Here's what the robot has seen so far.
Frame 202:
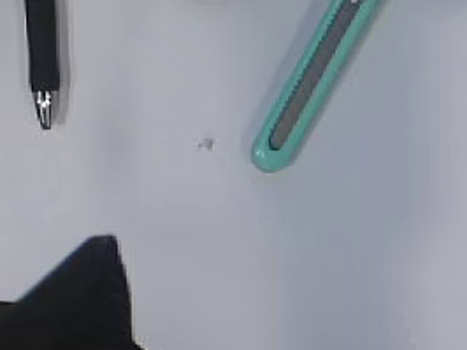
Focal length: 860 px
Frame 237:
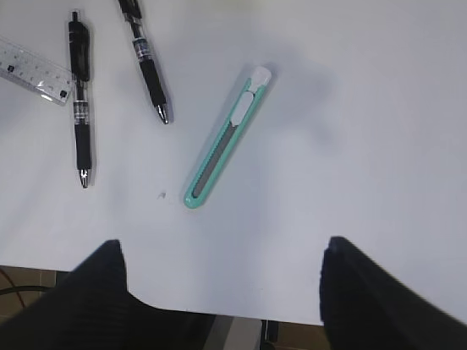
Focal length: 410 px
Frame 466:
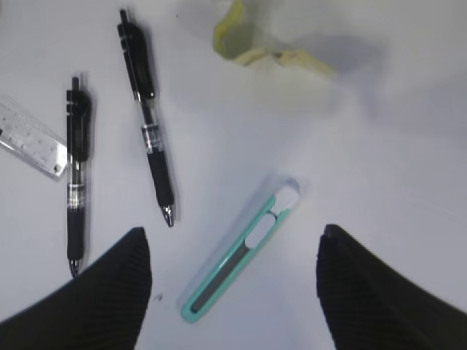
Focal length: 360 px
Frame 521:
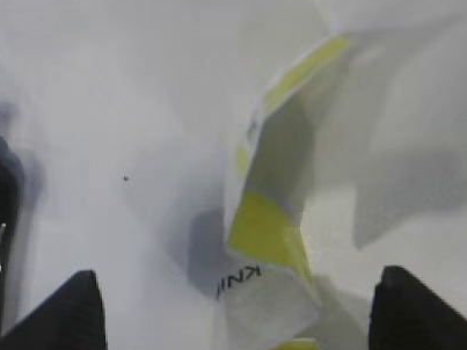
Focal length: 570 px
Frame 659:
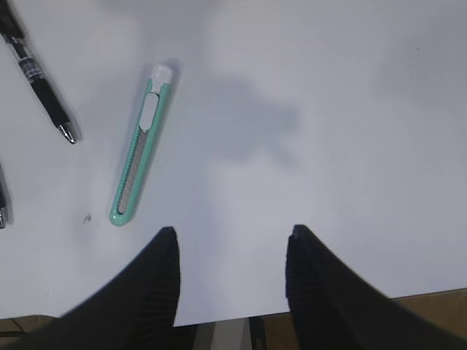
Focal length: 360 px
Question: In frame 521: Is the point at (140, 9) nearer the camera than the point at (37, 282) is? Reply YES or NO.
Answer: YES

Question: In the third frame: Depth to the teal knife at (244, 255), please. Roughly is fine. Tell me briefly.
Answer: Measured from the camera, the teal knife at (244, 255) is 249 millimetres away.

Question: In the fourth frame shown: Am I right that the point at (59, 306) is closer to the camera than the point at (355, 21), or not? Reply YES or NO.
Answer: YES

